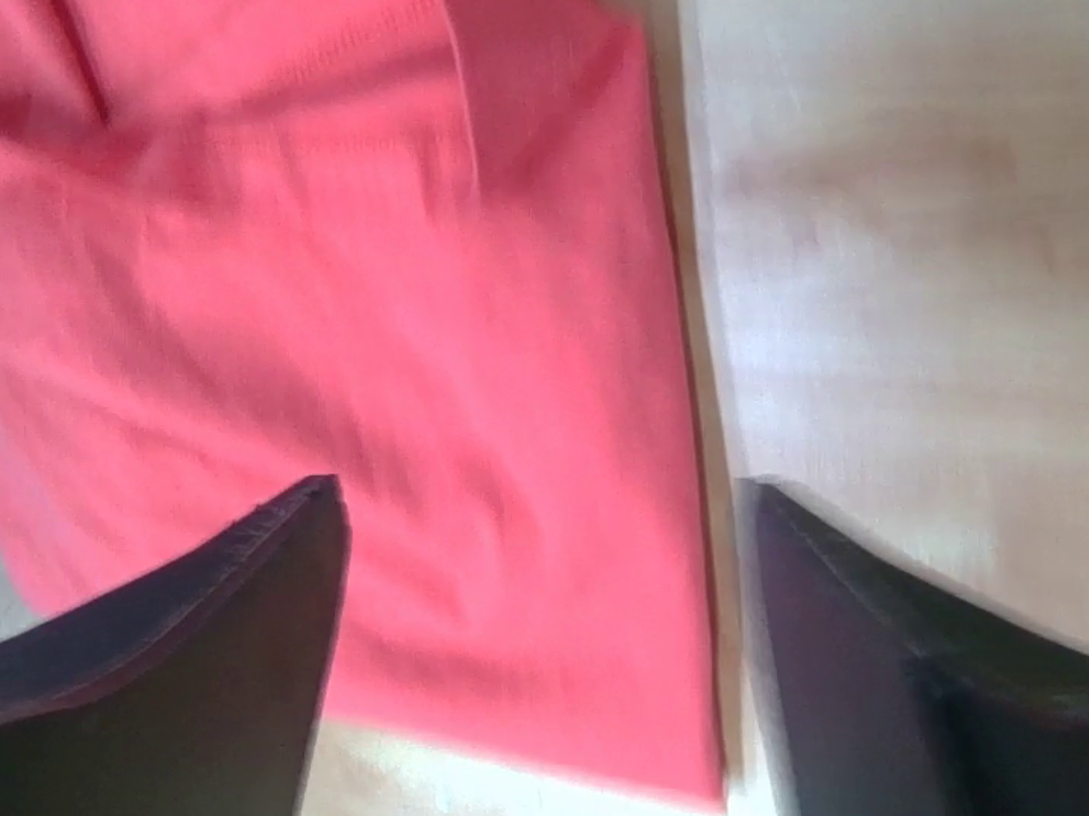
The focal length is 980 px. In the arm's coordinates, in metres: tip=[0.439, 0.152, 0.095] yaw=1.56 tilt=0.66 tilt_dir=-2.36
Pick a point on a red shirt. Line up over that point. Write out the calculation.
Red shirt: at (205, 126)
Going straight down, the gripper lands at: (718, 330)
Error right in the image ~ -0.143 m
Error up in the image ~ 0.034 m
Image right, in the arm's axes = (cos(yaw), sin(yaw)) = (cos(1.56), sin(1.56)) = (0.011, 1.000)
Image up, in the arm's axes = (-sin(yaw), cos(yaw)) = (-1.000, 0.011)
Move = error right * image right + error up * image up = -0.143 * (0.011, 1.000) + 0.034 * (-1.000, 0.011) = (-0.036, -0.143) m
Goal = tip + move = (0.439, 0.152) + (-0.036, -0.143) = (0.403, 0.009) m
Length of the move = sqrt((-0.036)**2 + (-0.143)**2) = 0.147 m
Lined up to begin with (within 0.02 m)? 0.147 >= 0.02, so no
